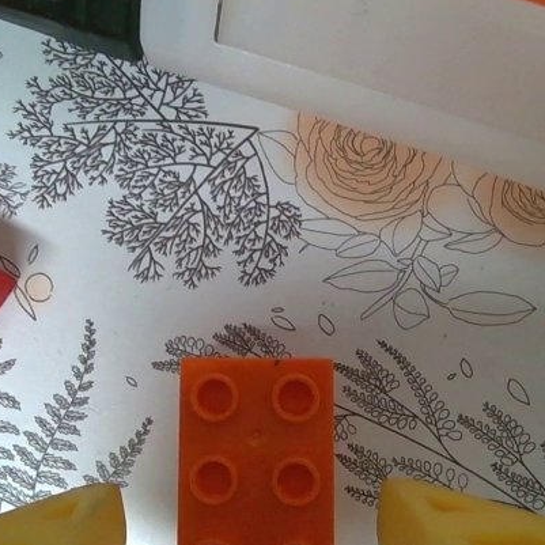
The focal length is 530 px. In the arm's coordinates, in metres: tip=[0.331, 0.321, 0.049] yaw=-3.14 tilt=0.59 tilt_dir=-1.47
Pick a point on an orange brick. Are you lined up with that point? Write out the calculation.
Orange brick: pixel (256, 475)
Going straight down, the gripper lands at: (255, 495)
Offset right in the image ≈ 0.000 m
Offset up in the image ≈ 0.004 m
Image right, in the arm's axes = (cos(yaw), sin(yaw)) = (cos(-3.14), sin(-3.14)) = (-1.000, -0.002)
Image up, in the arm's axes = (-sin(yaw), cos(yaw)) = (0.002, -1.000)
Move = offset right × image right + offset up × image up = 0.000 × (-1.000, -0.002) + 0.004 × (0.002, -1.000) = (0.000, -0.004) m
Target = tip + move = (0.331, 0.321) + (0.000, -0.004) = (0.331, 0.317) m
Distance to move = √(0.000² + (-0.004)²) = 0.004 m
Lined up (within 0.02 m)? 0.004 < 0.02, so yes
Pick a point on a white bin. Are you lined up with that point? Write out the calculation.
White bin: pixel (419, 60)
Going straight down, the gripper lands at: (255, 495)
Offset right in the image ≈ 0.031 m
Offset up in the image ≈ 0.078 m
Image right, in the arm's axes = (cos(yaw), sin(yaw)) = (cos(-3.14), sin(-3.14)) = (-1.000, -0.002)
Image up, in the arm's axes = (-sin(yaw), cos(yaw)) = (0.002, -1.000)
Move = offset right × image right + offset up × image up = 0.031 × (-1.000, -0.002) + 0.078 × (0.002, -1.000) = (-0.031, -0.078) m
Target = tip + move = (0.331, 0.321) + (-0.031, -0.078) = (0.300, 0.243) m
Distance to move = √((-0.031)² + (-0.078)²) = 0.084 m
Lined up (within 0.02 m)? 0.084 ≥ 0.02, so no
